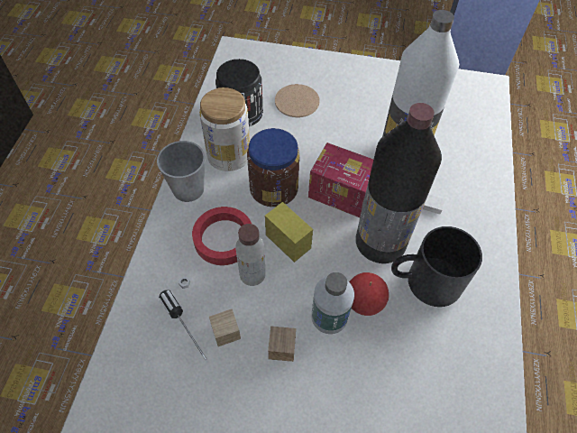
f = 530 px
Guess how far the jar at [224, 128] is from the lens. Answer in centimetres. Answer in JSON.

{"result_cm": 88.0}

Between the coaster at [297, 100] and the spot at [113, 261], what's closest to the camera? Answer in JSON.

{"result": "coaster at [297, 100]"}

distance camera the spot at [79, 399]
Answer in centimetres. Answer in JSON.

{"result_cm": 75.4}

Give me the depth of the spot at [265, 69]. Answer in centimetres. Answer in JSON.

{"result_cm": 113.6}

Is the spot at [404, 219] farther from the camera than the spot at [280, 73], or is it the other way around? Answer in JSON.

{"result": "spot at [280, 73]"}

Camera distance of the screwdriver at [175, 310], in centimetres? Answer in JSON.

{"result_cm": 80.7}

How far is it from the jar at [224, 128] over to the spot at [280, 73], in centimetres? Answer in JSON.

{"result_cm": 30.9}

